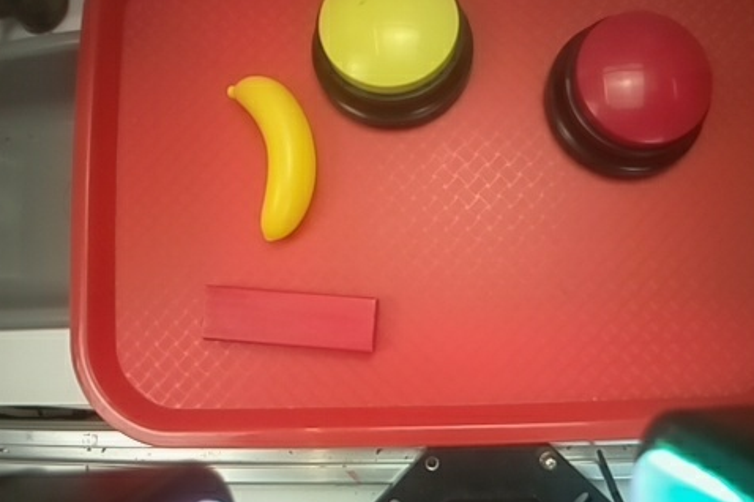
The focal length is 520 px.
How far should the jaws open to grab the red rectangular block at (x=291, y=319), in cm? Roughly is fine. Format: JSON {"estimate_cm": 3}
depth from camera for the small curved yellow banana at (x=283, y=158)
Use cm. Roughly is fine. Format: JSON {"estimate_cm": 27}
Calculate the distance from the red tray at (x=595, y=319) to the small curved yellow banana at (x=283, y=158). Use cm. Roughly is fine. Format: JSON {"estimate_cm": 19}
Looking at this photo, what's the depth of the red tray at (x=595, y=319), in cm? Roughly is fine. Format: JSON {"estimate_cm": 29}
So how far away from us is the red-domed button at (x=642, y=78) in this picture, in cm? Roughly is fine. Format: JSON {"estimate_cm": 26}
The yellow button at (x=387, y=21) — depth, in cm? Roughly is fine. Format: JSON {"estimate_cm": 25}
